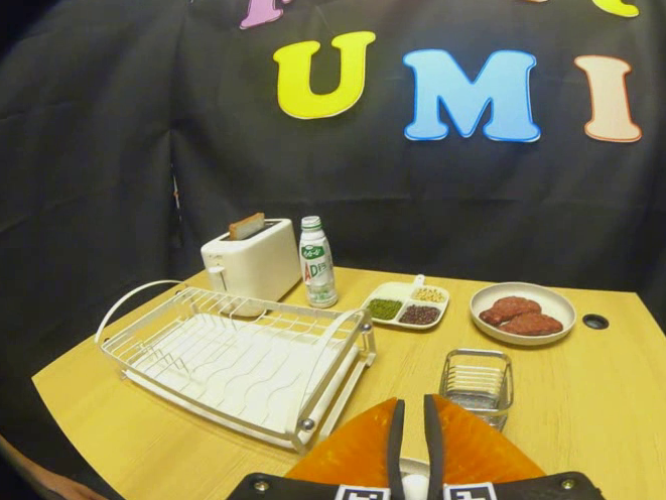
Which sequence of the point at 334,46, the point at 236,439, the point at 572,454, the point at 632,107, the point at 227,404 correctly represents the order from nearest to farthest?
the point at 572,454 → the point at 236,439 → the point at 227,404 → the point at 632,107 → the point at 334,46

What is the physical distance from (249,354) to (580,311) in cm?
62.3

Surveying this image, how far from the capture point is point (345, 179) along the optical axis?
0.868 meters

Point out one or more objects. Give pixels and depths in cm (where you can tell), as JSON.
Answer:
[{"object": "white dish rack", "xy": [239, 362], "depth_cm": 49.8}, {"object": "white toaster", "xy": [252, 262], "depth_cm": 61.8}, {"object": "small bottle", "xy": [314, 264], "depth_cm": 63.0}, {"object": "orange plate", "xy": [356, 452], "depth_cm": 8.8}, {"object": "spoon", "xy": [416, 490]}, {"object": "small wire basket", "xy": [477, 382]}]

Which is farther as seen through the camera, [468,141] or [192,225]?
[192,225]

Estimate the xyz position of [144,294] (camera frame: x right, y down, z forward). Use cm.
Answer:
(-71.2, 16.7, 106.6)

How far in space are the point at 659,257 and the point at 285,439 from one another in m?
1.003

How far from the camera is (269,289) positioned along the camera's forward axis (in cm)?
67.0

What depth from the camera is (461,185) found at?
75.9cm

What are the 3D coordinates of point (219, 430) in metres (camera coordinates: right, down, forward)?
(-0.175, 0.270, 0.368)

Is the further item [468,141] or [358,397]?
[468,141]

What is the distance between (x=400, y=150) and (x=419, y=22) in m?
0.425

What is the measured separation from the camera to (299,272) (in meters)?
0.777

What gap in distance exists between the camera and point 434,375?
0.426 metres

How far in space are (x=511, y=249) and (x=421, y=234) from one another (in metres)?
0.242

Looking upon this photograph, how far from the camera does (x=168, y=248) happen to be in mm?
1141

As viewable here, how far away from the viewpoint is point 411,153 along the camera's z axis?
0.779 meters

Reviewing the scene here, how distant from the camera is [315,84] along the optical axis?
803mm
